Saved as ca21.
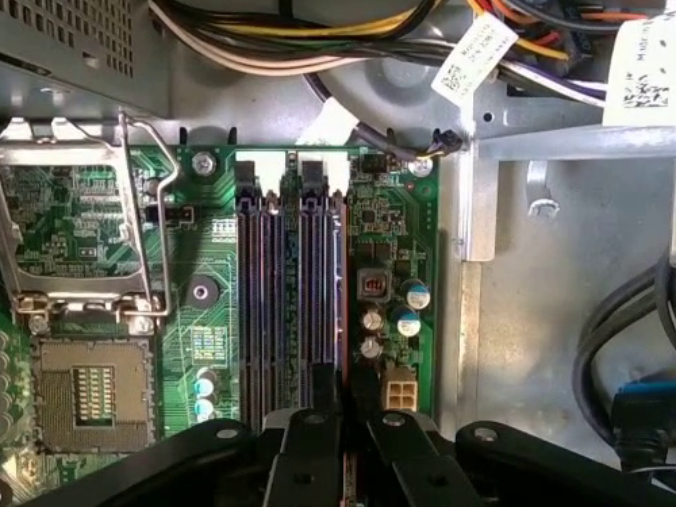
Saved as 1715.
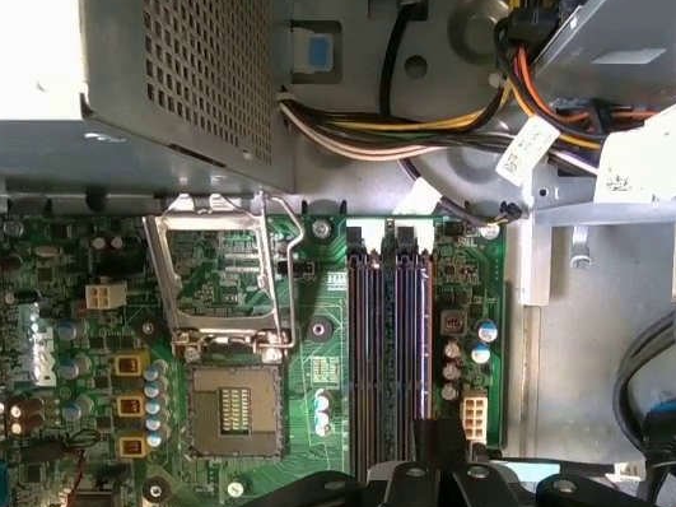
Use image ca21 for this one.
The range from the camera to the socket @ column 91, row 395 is 18.5 cm.
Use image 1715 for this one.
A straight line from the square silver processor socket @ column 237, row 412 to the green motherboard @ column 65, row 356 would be 8.0 cm long.
